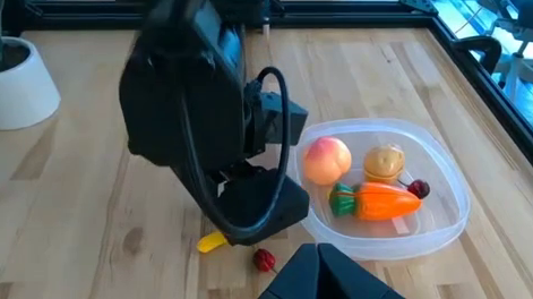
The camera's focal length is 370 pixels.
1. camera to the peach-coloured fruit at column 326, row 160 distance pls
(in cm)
39.6 cm from the camera.
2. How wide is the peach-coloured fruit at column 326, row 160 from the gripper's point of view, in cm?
It's about 5.2 cm across.
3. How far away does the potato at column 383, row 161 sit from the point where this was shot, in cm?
38.9 cm or so.
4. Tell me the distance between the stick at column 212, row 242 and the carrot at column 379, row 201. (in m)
Approximately 0.167 m.
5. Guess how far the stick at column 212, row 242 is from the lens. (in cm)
Close to 34.9 cm.
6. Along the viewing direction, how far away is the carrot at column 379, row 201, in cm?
About 36.3 cm from the camera.
